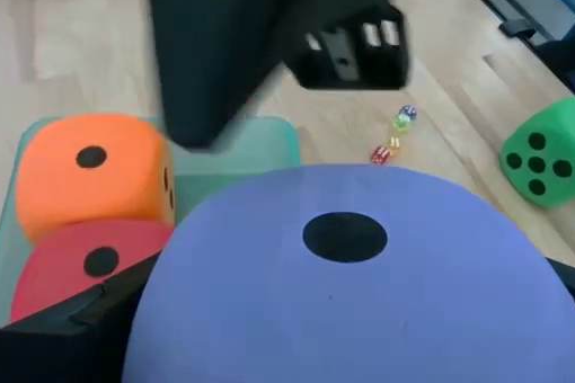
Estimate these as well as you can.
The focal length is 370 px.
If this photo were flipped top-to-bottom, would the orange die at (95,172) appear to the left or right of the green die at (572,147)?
Left
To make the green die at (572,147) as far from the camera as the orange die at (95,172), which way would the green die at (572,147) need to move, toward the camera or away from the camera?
Toward the camera
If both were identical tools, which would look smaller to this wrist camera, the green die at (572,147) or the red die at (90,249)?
The green die
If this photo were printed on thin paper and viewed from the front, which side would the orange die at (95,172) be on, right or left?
Left
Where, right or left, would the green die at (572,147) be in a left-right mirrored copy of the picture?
Left
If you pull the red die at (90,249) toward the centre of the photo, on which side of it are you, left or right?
Right
